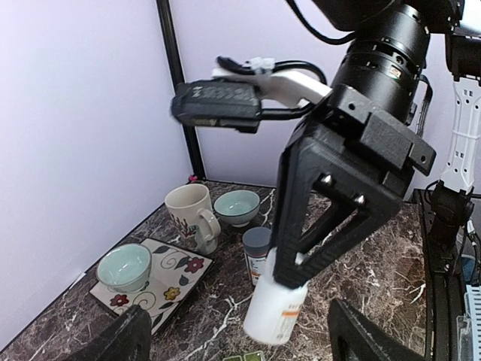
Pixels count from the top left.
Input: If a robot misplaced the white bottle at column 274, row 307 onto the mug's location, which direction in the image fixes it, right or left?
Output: right
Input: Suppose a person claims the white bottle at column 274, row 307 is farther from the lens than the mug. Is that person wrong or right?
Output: wrong
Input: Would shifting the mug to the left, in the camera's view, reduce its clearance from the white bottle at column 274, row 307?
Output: no
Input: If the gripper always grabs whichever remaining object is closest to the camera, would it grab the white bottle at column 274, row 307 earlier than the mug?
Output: yes
